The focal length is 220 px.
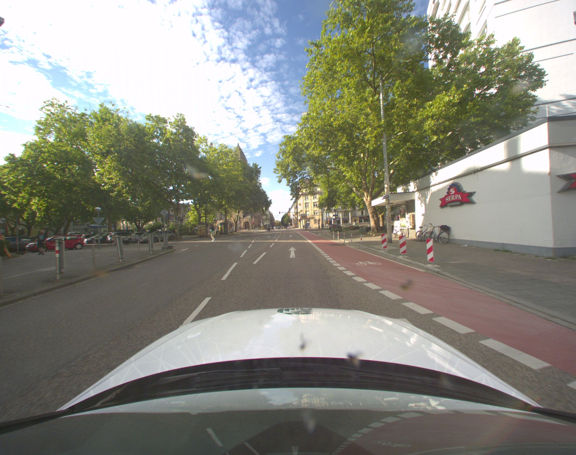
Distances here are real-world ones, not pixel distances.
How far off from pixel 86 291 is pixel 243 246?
1081cm

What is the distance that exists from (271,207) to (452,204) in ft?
191

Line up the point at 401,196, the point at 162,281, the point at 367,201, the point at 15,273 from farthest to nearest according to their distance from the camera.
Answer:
1. the point at 367,201
2. the point at 401,196
3. the point at 15,273
4. the point at 162,281

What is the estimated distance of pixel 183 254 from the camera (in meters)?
12.5

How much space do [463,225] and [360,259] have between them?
6.30 metres

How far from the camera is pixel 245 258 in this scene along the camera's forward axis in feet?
33.5

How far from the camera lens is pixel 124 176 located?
76.7 feet

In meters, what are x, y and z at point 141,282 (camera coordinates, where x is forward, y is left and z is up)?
(6.05, 4.22, -1.56)

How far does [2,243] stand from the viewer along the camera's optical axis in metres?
12.0

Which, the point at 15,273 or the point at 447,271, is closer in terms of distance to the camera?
the point at 447,271

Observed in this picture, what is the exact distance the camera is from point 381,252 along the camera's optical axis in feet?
36.7

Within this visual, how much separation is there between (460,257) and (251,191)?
155ft

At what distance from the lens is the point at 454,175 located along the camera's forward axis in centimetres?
1141

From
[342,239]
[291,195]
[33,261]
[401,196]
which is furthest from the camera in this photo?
[291,195]

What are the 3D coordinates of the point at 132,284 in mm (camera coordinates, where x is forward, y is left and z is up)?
(5937, 4391, -1583)

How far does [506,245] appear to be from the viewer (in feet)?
28.2

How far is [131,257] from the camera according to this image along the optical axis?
11.4m

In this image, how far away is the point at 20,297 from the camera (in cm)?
495

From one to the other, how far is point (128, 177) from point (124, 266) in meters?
19.0

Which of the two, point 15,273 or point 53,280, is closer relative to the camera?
point 53,280

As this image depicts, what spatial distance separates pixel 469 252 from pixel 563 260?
8.50 ft

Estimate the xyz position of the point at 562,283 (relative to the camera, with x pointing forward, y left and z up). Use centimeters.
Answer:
(480, -603, -126)
